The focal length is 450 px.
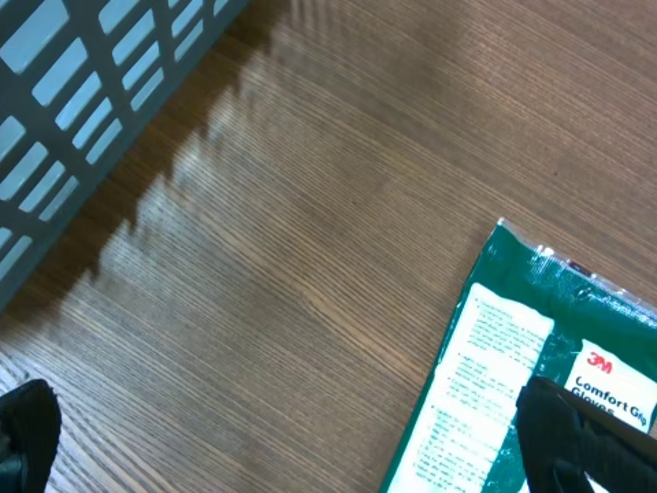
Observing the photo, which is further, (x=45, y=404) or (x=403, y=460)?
(x=403, y=460)

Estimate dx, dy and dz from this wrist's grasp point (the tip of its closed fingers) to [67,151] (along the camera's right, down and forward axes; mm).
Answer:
(-115, -79, 106)

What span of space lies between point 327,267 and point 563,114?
20.3 centimetres

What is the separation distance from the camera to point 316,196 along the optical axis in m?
0.29

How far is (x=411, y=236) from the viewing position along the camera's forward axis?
0.29 metres

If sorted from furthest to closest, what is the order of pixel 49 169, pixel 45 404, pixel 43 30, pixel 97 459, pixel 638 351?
1. pixel 638 351
2. pixel 97 459
3. pixel 49 169
4. pixel 43 30
5. pixel 45 404

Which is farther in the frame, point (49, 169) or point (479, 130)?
point (479, 130)

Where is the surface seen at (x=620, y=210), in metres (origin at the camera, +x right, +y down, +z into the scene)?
(0.197, -0.025, 0.316)

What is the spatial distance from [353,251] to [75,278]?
6.66 inches

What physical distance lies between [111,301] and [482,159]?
10.06 inches

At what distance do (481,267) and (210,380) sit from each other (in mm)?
178

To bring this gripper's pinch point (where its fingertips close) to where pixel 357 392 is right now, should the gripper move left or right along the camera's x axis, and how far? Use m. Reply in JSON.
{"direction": "right", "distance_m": 0.026}

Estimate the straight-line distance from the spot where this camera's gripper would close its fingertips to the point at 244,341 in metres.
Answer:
0.17

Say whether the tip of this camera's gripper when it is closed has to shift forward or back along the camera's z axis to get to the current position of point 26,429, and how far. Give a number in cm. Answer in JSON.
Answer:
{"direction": "back", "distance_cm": 2.0}

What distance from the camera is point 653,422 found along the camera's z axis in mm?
283

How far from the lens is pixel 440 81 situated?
12.52 inches

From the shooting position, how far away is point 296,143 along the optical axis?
29.2cm

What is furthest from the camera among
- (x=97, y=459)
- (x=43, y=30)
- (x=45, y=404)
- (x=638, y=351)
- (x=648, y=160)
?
(x=648, y=160)

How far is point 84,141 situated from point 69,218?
62 mm

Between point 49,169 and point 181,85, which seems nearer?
point 49,169

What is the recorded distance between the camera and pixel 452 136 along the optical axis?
0.31 metres

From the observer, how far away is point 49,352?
242 millimetres

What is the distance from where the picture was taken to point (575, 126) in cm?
32.6

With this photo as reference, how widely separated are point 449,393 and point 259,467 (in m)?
0.12

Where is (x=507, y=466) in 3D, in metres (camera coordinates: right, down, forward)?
(0.099, 0.123, 0.255)

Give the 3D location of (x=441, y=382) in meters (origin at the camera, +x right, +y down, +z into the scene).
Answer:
(0.064, 0.078, 0.259)

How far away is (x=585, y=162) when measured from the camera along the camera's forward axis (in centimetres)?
32.0
